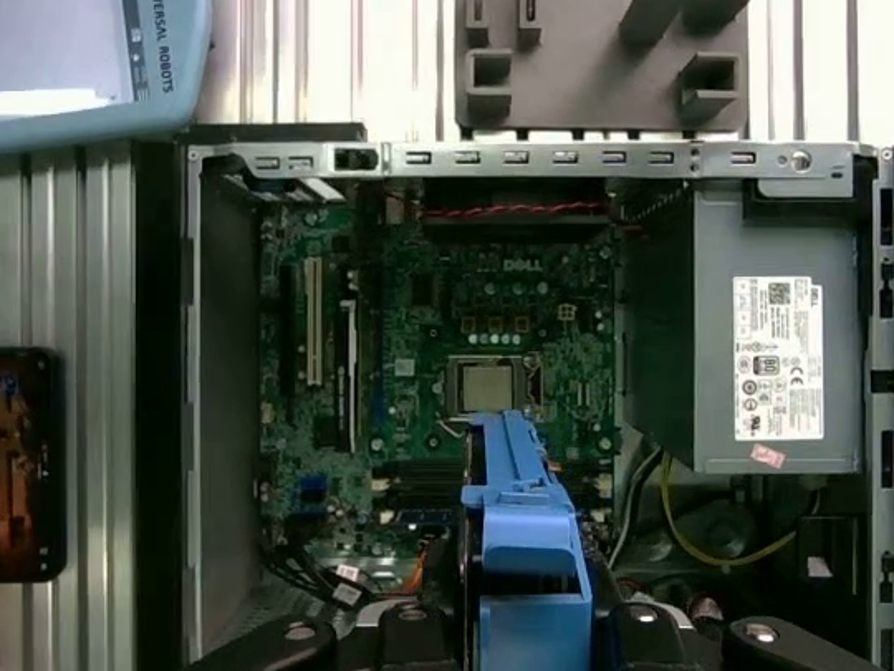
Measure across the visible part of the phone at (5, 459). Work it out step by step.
Physical span ≈ 16.5 cm
Edge pixels: (5, 348), (5, 582)
Span in the image = 582 - 348 = 234 px
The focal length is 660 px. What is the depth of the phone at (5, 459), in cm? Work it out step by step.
Distance from the camera = focal length * physical span / span in the image = 660 * 16.5 / 234 = 46.5 cm
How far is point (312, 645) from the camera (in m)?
0.099
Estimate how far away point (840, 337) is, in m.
0.308
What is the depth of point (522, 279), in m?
0.451
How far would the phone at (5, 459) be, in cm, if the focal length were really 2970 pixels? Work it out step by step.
Distance from the camera = focal length * physical span / span in the image = 2970 * 16.5 / 234 = 209.4 cm
